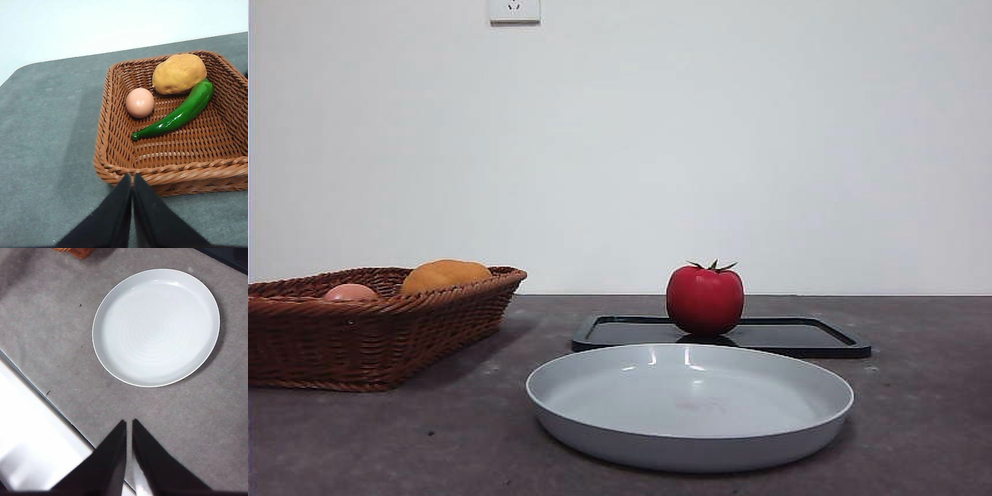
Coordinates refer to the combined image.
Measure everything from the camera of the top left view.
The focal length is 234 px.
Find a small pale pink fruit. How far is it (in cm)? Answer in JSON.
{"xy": [140, 102], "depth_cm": 33.8}
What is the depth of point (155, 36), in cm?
68.7
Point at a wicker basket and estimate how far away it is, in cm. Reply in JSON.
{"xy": [119, 129], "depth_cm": 29.4}
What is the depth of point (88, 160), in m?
0.312
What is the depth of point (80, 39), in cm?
67.0
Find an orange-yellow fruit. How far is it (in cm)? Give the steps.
Position in the image: (178, 74)
Endpoints: (155, 90), (200, 58)
Span in the image = √((200 − 155)² + (90 − 58)²) = 55 px
True span ≈ 8.9 cm
Distance = focal length × true span / span in the image = 234 × 8.9 / 55 = 37.9 cm
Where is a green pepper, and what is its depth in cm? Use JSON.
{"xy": [178, 111], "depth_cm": 31.9}
